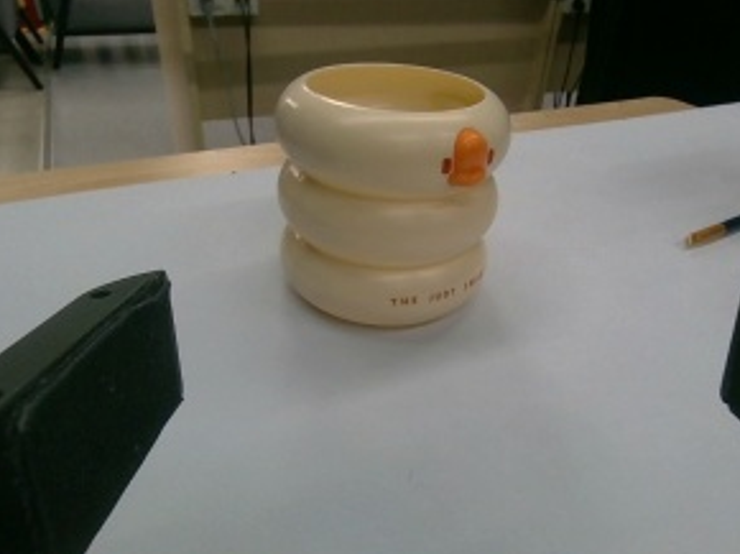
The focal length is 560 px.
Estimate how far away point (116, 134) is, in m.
2.38
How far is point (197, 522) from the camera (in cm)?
17.7
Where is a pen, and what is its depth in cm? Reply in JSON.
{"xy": [733, 225], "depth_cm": 36.6}
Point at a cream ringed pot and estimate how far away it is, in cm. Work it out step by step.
Pixel: (371, 231)
Opposite edges: (284, 211), (488, 227)
Size in the image = sqrt((488 - 284)^2 + (227 - 211)^2) = 205 px
Real size: about 9.1 cm
Depth = focal length * real size / size in the image = 560 * 9.1 / 205 = 24.9 cm
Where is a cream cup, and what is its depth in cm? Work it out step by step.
Pixel: (391, 128)
Opposite edges: (279, 131), (509, 131)
Size in the image = 509 - 279 = 230 px
Real size: about 9.4 cm
Depth = focal length * real size / size in the image = 560 * 9.4 / 230 = 22.9 cm
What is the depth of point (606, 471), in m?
0.20
